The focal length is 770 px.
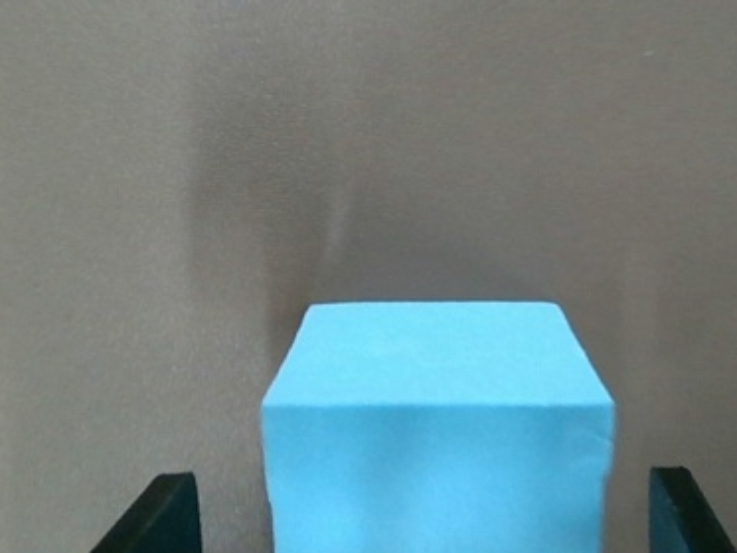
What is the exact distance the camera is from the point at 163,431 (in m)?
0.199

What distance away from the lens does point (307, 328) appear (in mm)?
169

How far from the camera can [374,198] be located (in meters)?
0.183

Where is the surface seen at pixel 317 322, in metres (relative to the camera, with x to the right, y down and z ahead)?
(-0.011, 0.010, 0.173)

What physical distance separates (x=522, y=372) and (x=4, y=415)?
5.15 inches

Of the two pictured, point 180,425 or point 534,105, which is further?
point 180,425

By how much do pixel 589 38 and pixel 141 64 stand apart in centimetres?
10.3

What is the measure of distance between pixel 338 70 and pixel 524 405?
90mm

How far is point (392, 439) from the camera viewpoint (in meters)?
0.129

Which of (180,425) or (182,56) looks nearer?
(182,56)

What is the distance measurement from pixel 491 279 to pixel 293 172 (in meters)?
0.054

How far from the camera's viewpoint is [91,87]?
0.180 metres

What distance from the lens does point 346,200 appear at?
183mm

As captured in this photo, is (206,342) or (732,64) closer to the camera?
(732,64)

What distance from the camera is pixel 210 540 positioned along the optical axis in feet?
0.677

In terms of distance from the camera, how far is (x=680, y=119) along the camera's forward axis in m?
0.172

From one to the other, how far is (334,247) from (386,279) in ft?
0.048

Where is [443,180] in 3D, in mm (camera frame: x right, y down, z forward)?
(18, -23, 180)

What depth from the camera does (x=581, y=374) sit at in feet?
0.455

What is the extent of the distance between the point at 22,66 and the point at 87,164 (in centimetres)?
2.6

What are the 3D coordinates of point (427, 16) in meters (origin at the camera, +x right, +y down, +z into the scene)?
(0.013, -0.059, 0.170)
